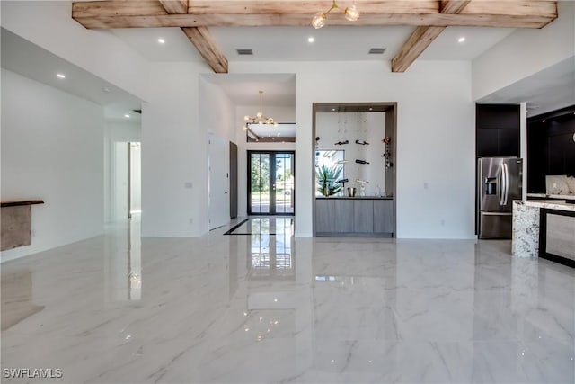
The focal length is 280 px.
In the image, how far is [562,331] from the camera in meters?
2.25

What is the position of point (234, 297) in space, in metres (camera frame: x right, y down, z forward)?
(-0.54, 1.08, 2.92)

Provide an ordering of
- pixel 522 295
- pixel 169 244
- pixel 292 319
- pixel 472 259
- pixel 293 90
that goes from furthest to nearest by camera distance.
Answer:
1. pixel 293 90
2. pixel 169 244
3. pixel 472 259
4. pixel 522 295
5. pixel 292 319

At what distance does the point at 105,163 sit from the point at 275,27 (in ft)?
22.3

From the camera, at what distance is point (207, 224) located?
21.4 feet

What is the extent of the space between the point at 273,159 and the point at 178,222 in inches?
170

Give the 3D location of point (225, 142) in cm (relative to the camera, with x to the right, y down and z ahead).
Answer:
(-168, -135, 777)

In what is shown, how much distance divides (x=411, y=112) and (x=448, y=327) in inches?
183

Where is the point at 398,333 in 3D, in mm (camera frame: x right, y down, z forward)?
(866, 1101, 2219)

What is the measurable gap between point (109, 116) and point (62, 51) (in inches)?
162

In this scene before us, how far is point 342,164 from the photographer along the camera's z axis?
24.7 ft

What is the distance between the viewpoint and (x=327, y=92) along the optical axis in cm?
587

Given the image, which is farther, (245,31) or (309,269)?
(245,31)

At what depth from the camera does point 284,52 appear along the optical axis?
5395mm

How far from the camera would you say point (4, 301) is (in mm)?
2840

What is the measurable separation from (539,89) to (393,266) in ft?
14.3

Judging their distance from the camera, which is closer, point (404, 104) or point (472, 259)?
point (472, 259)

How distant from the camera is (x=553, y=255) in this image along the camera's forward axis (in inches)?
166

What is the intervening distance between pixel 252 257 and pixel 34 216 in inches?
149

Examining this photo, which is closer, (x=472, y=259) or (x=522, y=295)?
(x=522, y=295)

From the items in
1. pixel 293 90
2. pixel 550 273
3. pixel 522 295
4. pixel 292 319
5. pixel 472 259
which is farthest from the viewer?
pixel 293 90

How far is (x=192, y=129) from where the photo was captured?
5.99 meters

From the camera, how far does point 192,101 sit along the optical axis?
19.6 ft
